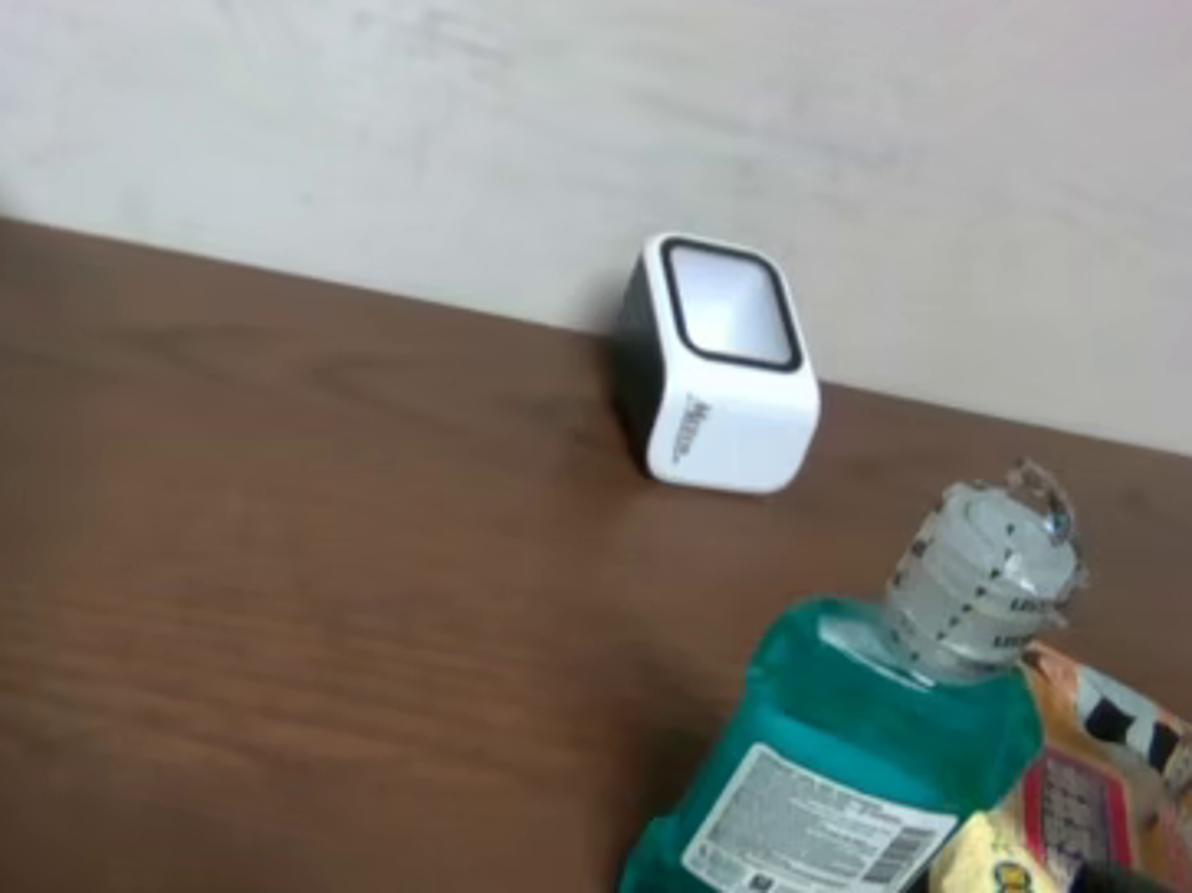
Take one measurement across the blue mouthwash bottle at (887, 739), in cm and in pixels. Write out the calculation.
Real span ≈ 7.0 cm
Opposite edges: (763, 637), (973, 811)
Apparent span = √((973 − 763)² + (811 − 637)²) = 273 px
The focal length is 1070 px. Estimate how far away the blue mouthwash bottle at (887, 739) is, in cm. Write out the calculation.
Depth = focal length × real span / apparent span = 1070 × 7.0 / 273 = 27.4 cm
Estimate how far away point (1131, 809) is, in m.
0.40
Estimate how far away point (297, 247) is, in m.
0.59
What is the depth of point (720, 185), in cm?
59.7
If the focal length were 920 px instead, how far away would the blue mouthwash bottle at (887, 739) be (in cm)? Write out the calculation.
Depth = focal length × real span / apparent span = 920 × 7.0 / 273 = 23.6 cm
